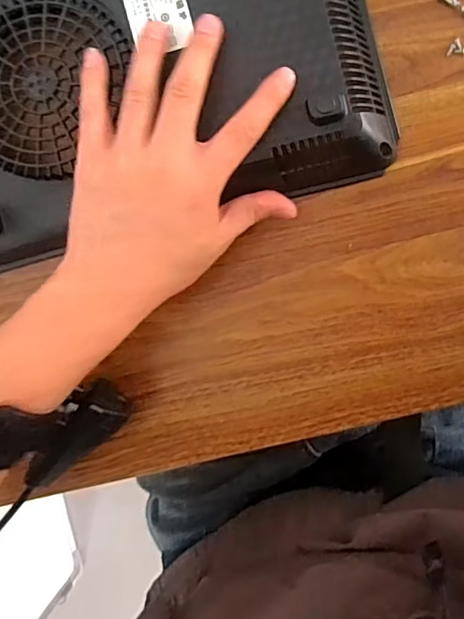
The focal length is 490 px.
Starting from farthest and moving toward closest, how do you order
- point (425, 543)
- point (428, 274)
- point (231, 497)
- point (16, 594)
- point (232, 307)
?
point (16, 594), point (231, 497), point (232, 307), point (428, 274), point (425, 543)

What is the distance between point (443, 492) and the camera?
33.2 centimetres

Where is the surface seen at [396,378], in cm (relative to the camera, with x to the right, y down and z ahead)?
(12.1, 4.7, 34.8)

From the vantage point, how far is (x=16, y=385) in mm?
324

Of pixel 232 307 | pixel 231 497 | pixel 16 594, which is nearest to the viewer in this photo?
pixel 232 307

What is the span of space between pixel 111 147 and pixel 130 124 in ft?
0.058

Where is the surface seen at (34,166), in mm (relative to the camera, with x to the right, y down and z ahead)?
(-125, -99, 351)

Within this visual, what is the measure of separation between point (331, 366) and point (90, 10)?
0.295 meters

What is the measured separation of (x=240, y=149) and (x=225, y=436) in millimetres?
207

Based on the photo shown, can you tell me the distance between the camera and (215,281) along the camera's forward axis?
37.3 centimetres

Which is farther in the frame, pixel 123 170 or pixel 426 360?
pixel 426 360

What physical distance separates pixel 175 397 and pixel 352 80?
25.6 cm

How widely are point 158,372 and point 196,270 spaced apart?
97mm

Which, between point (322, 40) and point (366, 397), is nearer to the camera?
point (322, 40)

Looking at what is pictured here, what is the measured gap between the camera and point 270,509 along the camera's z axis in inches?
17.71

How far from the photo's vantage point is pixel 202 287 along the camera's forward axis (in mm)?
377

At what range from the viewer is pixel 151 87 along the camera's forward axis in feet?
0.989

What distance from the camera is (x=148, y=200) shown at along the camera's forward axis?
30.0cm

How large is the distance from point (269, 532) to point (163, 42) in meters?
0.368

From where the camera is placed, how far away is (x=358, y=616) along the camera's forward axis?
271 mm

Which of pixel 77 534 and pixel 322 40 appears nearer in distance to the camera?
pixel 322 40

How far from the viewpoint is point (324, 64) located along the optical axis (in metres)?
0.288

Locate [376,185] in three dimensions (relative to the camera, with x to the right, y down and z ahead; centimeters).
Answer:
(10.5, -9.0, 33.1)
